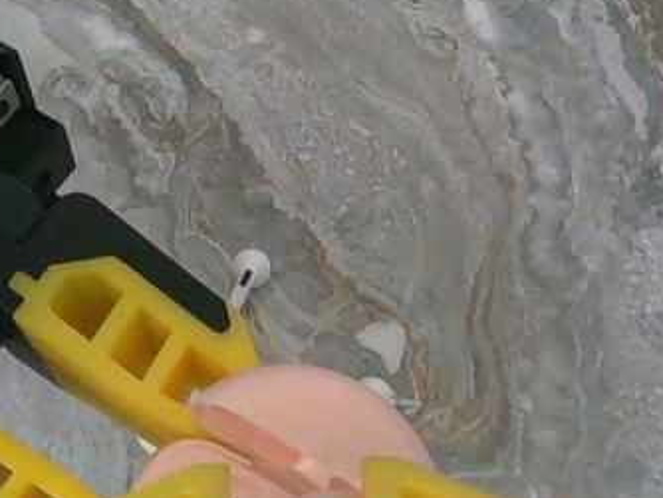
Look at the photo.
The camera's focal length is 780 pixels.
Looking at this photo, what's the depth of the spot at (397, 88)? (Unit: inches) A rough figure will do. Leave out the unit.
15

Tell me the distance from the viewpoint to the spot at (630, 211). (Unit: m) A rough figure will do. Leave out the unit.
0.33

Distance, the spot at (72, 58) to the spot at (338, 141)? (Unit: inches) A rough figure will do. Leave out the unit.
6

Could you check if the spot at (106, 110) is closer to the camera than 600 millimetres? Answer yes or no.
Yes

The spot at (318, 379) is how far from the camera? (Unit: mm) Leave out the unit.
127

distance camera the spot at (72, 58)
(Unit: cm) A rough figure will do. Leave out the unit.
40

